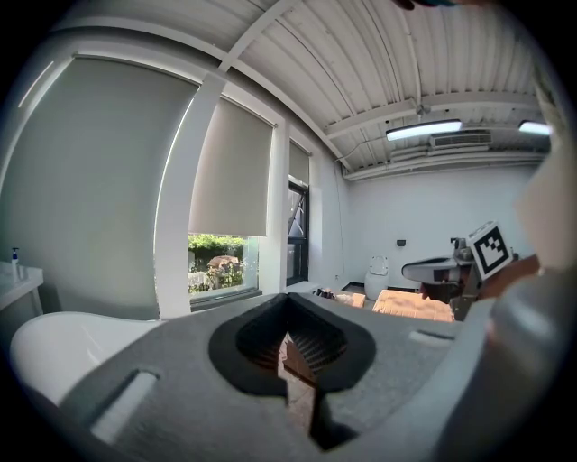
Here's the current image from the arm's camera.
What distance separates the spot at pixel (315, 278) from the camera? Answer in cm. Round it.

204 cm from the camera.

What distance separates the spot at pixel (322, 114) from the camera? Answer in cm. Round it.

168 cm from the camera.

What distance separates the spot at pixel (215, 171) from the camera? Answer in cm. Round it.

106 cm from the camera.

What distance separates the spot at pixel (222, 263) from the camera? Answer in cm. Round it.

129 cm from the camera.

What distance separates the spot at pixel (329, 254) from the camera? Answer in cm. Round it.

218 cm from the camera.

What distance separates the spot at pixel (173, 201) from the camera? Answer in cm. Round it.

71 cm from the camera.

